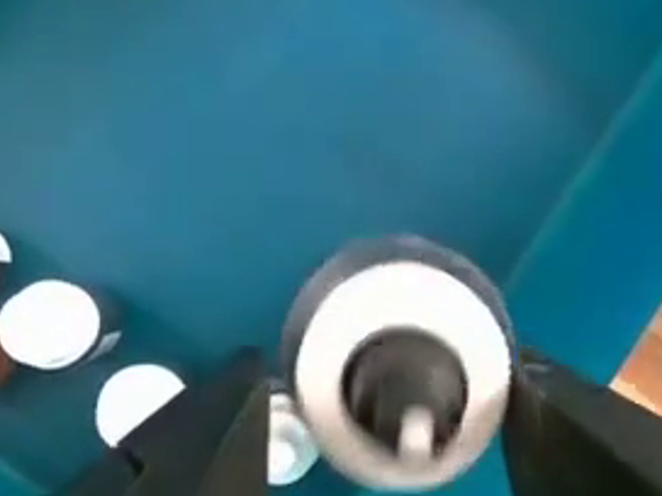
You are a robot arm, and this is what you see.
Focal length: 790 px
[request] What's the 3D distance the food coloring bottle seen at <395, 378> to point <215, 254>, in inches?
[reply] 4.3
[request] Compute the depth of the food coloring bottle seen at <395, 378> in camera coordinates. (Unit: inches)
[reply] 3.6
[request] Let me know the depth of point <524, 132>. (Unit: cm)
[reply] 20.3
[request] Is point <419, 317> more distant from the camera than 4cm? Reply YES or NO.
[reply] YES
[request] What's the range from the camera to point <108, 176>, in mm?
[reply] 193
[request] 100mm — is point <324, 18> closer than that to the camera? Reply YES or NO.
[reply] NO
